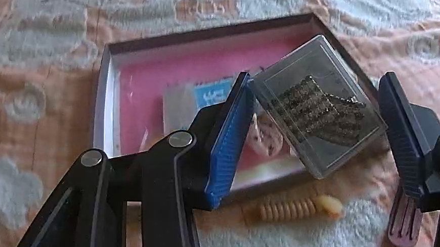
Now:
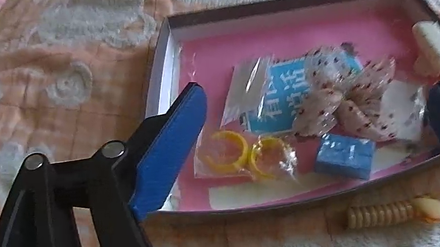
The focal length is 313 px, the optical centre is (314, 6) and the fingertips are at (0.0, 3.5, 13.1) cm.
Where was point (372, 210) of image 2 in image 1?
[280, 206]
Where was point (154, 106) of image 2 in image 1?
[100, 122]
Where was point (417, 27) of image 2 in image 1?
[320, 53]
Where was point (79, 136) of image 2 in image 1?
[38, 149]
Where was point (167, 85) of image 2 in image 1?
[110, 104]
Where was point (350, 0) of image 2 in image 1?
[266, 29]
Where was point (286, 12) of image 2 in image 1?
[210, 40]
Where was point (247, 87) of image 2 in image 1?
[179, 105]
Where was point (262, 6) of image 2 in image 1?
[189, 35]
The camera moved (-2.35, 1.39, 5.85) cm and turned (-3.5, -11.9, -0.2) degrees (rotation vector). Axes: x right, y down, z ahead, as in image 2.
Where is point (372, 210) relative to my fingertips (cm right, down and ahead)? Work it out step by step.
Match in image 1: (280, 206)
Lens distortion: large, but it has little effect on this depth
Corrected for the turn = (280, 206) rotated by (3.5, 11.9, 0.2) degrees = (345, 180)
Disparity in y = 180 − 210 = -30 px
Pixels from centre = 180 − 6 = 174 px
Depth = (focal length × move down − pixels from centre × move ahead) / disparity = (313 × 1.39 − 174 × 5.85) / (-30) = (435.07 − 1017.9) / (-30) = -582.83 / (-30) = 19.4 cm
Right of the camera ≈ 4.3 cm
Down from the camera ≈ 15.2 cm
Offset = (right, down, depth) − fingertips = (4.3, 15.2, 19.4) − (0.0, 3.5, 13.1) = (4.3, 11.7, 6.3) cm
Between the fingers? no
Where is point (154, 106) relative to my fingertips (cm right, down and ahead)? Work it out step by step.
Match in image 1: (100, 122)
Lens distortion: too large to triangulate
Depth ≈ 23.8 cm
Right of the camera ≈ -14.1 cm
Down from the camera ≈ 8.9 cm
Offset = (right, down, depth) − fingertips = (-14.1, 8.9, 23.8) − (0.0, 3.5, 13.1) = (-14.1, 5.4, 10.7) cm
Between the fingers? no
